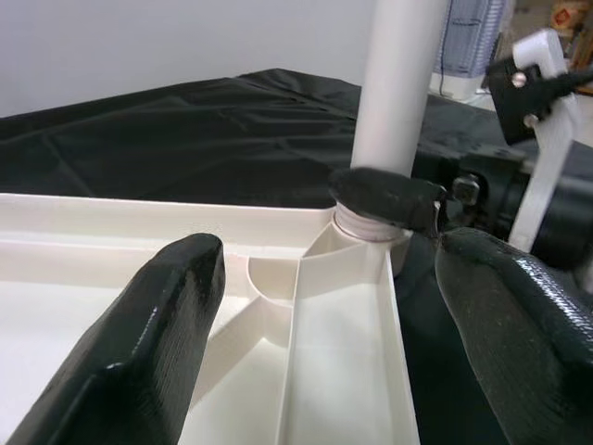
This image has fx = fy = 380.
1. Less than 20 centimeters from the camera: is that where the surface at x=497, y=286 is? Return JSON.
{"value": true}
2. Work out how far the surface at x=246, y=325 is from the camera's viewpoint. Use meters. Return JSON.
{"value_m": 0.183}
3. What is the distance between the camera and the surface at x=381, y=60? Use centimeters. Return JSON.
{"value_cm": 20.2}
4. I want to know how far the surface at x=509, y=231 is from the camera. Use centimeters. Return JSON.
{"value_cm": 18.4}
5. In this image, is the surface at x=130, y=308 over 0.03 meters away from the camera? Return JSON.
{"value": true}
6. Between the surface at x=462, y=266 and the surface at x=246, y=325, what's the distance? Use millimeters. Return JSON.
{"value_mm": 123}
